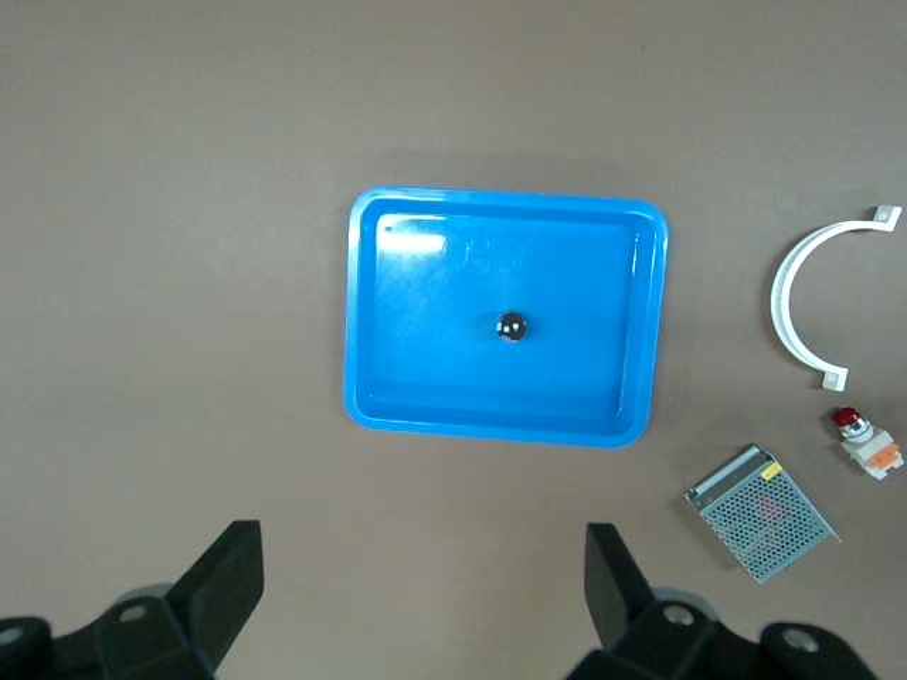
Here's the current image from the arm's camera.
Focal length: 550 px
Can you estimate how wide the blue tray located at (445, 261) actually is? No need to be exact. 33 centimetres
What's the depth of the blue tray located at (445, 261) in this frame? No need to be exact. 61 centimetres
